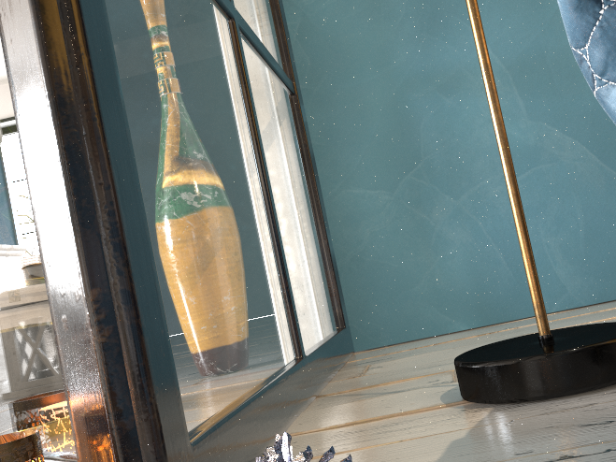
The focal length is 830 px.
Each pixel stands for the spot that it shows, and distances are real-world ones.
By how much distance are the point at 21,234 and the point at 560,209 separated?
1447 mm

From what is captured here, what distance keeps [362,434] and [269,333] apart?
24cm

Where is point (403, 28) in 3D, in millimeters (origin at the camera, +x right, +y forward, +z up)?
(230, 1981, 488)

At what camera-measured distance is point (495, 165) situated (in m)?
1.93

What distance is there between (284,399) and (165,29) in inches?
19.0

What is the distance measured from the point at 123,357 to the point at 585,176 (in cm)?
152

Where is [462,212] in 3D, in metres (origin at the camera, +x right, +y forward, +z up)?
(0.37, 1.94, 0.04)

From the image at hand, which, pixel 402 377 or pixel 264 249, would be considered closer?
pixel 264 249

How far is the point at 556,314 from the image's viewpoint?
1852 millimetres

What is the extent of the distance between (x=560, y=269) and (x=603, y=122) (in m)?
0.36

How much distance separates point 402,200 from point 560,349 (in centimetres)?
109

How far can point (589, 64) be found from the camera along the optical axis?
45 centimetres

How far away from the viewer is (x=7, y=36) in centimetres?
67

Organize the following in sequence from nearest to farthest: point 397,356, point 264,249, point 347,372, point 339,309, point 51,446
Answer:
point 51,446
point 264,249
point 347,372
point 397,356
point 339,309

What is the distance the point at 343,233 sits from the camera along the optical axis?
1.98m

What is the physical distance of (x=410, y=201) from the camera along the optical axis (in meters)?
1.96

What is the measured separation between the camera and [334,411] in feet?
3.64

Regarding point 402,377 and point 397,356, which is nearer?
point 402,377

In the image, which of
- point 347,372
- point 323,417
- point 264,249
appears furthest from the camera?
point 347,372

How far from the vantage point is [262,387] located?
0.99 m

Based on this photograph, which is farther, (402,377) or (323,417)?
(402,377)

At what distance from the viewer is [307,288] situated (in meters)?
1.52

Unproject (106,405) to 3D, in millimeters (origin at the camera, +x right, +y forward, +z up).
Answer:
(-146, 608, -126)
